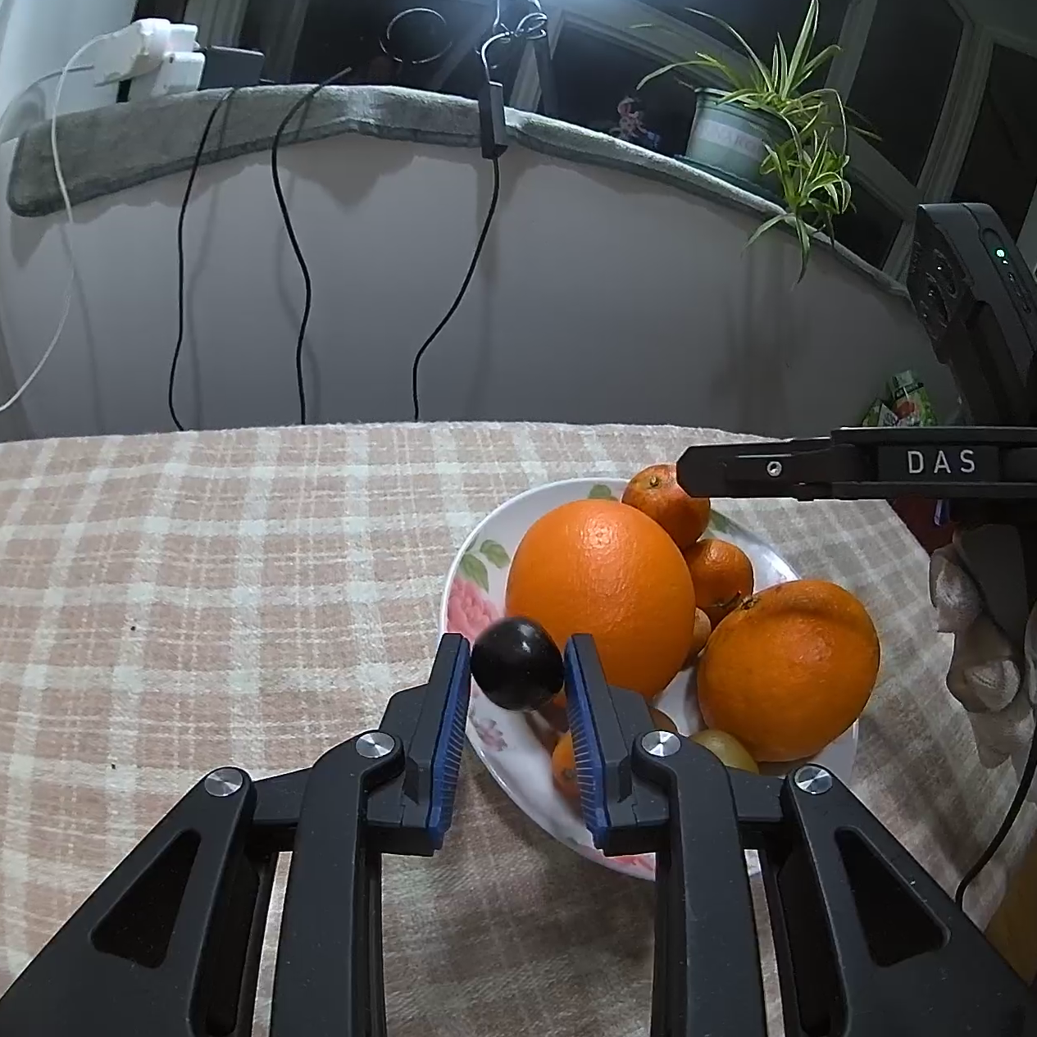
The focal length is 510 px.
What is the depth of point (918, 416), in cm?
62.3
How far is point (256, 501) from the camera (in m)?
0.22
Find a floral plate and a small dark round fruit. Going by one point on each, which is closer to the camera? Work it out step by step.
Floral plate: pixel (516, 742), depth: about 14.2 cm
Small dark round fruit: pixel (516, 657), depth: about 11.4 cm
Compare the depths: 11.4 < 14.2
Closer: small dark round fruit
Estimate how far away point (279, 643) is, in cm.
17.1
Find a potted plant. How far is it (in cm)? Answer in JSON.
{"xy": [775, 135], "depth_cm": 37.2}
